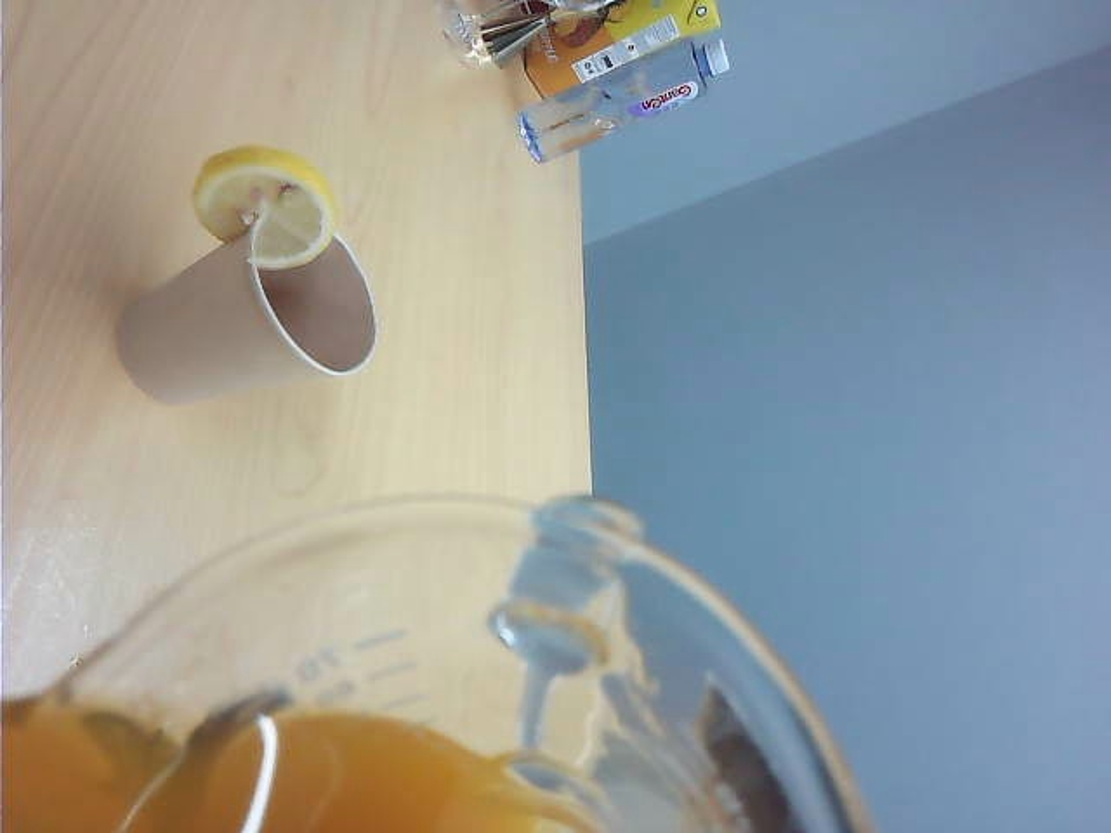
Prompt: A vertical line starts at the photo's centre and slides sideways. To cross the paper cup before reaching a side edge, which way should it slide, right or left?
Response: left

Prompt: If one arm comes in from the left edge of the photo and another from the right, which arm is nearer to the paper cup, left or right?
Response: left

